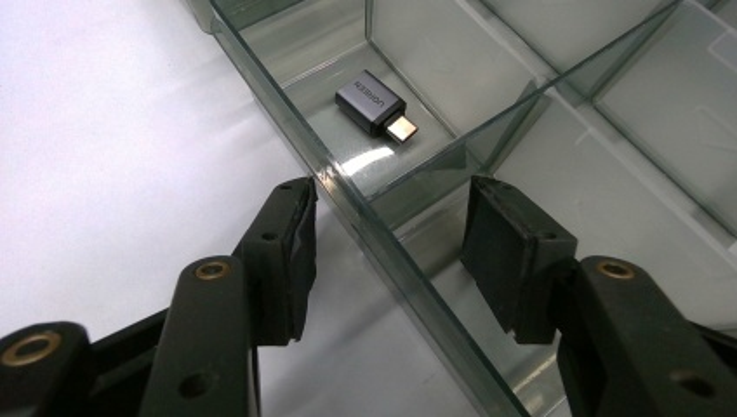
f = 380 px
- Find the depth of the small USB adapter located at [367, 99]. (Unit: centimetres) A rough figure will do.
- 12 centimetres
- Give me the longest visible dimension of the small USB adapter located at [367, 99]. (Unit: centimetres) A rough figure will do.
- 3 centimetres
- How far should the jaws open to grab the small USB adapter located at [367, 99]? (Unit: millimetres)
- 15 millimetres
